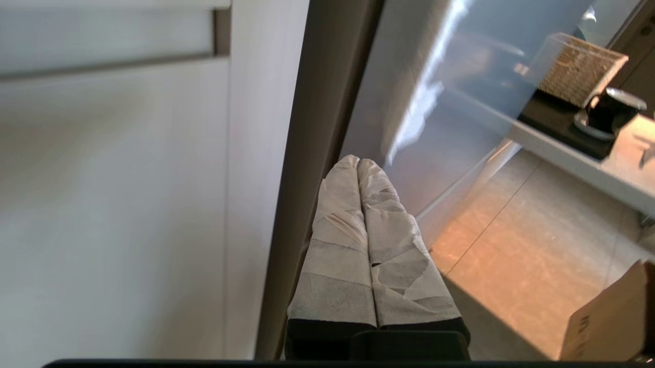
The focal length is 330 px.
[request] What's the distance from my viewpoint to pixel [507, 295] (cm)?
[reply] About 147.1 cm
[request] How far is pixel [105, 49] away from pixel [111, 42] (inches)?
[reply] About 0.2 in
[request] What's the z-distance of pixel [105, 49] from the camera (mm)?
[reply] About 171 mm
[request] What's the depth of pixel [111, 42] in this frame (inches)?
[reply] About 6.7 in
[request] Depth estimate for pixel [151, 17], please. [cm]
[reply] About 17.8 cm
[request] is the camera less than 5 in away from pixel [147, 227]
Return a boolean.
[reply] False
